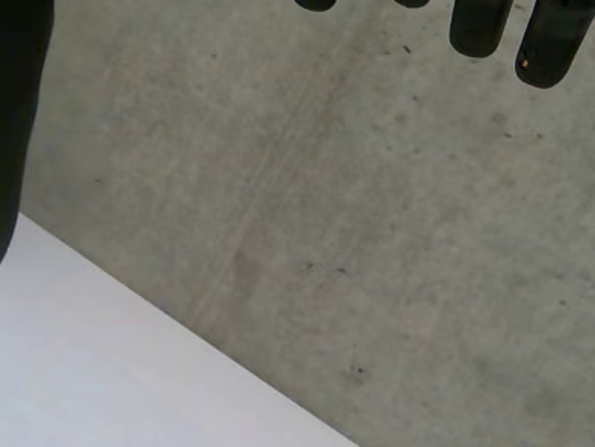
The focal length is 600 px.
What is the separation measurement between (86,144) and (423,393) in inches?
21.14

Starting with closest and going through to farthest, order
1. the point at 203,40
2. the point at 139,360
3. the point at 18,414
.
the point at 18,414 < the point at 139,360 < the point at 203,40

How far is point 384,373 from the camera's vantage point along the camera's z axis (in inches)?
27.14

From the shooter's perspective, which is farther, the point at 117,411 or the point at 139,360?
the point at 139,360

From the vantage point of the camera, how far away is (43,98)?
821 mm

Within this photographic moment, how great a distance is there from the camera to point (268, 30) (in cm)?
72.0

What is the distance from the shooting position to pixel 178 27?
29.75 inches

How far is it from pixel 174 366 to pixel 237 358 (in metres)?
0.112

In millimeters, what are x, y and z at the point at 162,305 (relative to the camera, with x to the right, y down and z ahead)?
(-175, 107, 772)

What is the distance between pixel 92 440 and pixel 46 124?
506 millimetres

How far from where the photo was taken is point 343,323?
0.702 metres

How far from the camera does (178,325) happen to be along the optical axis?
0.755 m

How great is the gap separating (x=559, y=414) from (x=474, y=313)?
0.447ft

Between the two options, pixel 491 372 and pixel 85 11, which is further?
pixel 85 11

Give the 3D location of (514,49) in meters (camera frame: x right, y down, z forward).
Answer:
(0.233, -0.188, 0.638)

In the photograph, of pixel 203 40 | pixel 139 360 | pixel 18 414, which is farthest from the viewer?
pixel 203 40

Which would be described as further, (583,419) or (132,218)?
(132,218)

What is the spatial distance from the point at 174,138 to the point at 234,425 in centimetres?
36.5

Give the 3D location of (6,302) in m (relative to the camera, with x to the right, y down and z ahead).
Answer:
(-0.289, 0.079, 0.588)

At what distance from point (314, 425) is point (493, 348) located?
219mm

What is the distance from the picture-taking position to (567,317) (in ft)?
2.067

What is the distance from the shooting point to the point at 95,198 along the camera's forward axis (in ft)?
2.621

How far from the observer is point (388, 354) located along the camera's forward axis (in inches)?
27.07
